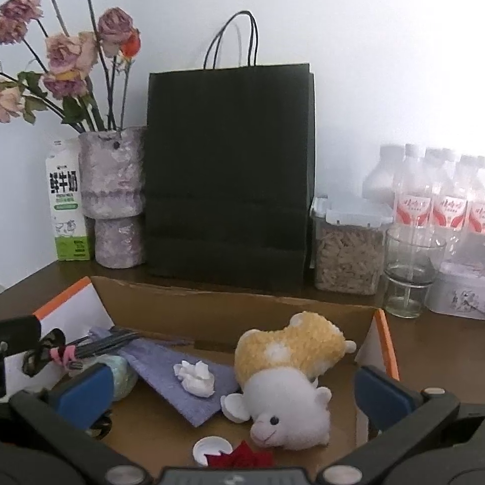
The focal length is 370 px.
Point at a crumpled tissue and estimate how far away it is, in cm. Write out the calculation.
Position in the image: (193, 376)
Edges: (182, 386), (209, 370)
Span in the image = √((209 − 182)² + (386 − 370)²) = 31 px
True span ≈ 2.8 cm
Distance from the camera = focal length × true span ÷ span in the image = 370 × 2.8 ÷ 31 = 33.4 cm
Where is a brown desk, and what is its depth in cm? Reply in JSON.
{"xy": [484, 368], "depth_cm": 35.5}
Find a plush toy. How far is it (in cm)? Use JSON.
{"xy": [287, 381], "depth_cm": 28.4}
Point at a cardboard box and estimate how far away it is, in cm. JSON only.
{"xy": [235, 306], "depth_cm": 38.6}
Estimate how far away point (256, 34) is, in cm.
49.2
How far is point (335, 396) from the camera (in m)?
0.332
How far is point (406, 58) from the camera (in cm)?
46.7
